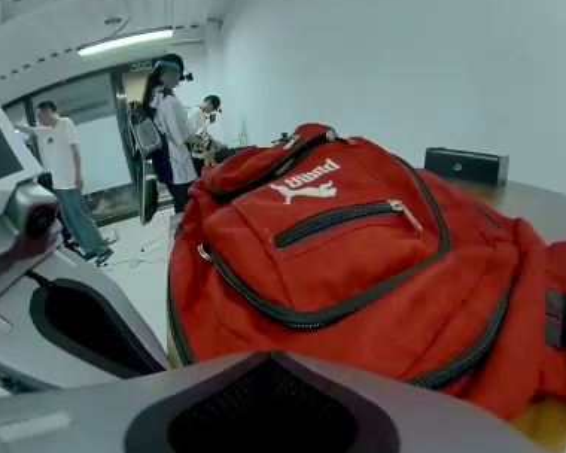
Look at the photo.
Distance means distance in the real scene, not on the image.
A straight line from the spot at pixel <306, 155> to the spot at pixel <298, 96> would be 1.634 meters long.
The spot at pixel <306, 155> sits 0.281 meters from the camera.
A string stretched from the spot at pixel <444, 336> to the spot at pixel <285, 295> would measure 0.104 meters.
